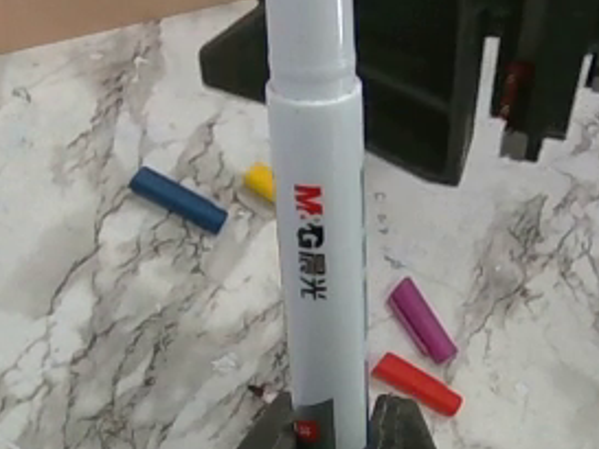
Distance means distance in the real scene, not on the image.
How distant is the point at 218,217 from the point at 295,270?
0.897 feet

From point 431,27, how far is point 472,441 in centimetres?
22.1

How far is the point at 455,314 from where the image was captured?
40.1cm

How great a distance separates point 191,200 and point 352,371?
0.883 feet

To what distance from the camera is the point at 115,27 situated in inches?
16.49

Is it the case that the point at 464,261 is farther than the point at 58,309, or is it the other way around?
the point at 464,261

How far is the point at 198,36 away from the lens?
433mm

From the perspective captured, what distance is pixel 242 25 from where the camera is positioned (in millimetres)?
232

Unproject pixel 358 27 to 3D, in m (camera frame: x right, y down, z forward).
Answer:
(0.015, -0.048, 0.214)

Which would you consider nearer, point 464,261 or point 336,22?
point 336,22

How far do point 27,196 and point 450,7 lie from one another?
0.218 meters

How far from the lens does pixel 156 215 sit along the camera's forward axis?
37.5 centimetres

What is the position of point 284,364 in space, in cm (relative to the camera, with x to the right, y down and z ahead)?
(-0.6, 5.9, 35.8)

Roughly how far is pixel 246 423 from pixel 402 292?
9.5 cm

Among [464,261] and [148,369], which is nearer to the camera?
[148,369]

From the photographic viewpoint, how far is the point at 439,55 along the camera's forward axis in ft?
0.681

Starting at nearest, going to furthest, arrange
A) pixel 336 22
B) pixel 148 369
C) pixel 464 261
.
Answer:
pixel 336 22 → pixel 148 369 → pixel 464 261

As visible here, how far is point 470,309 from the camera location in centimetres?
40.5

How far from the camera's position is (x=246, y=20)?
231 millimetres

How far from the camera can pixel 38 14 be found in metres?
0.381

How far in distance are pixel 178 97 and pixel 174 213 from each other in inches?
2.48

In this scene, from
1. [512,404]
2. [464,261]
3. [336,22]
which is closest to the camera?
[336,22]

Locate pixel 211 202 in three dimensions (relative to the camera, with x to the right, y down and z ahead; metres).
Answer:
(-0.037, -0.009, 0.377)
